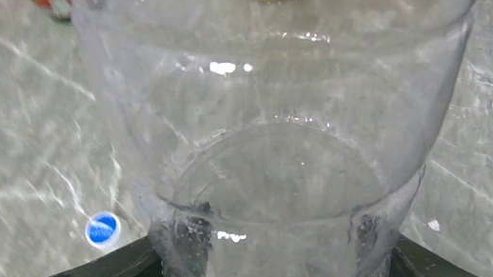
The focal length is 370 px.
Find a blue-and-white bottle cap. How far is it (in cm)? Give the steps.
Pixel: (104, 227)
Edge pixels: (95, 247), (111, 214)
Size in pixels = sqrt((111 - 95)^2 + (247 - 214)^2) = 37 px
Real size ≈ 2.9 cm
Depth = focal length * real size / size in pixels = 370 * 2.9 / 37 = 29.0 cm
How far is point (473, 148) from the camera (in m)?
0.33
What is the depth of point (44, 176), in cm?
34.7
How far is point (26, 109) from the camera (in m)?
0.38
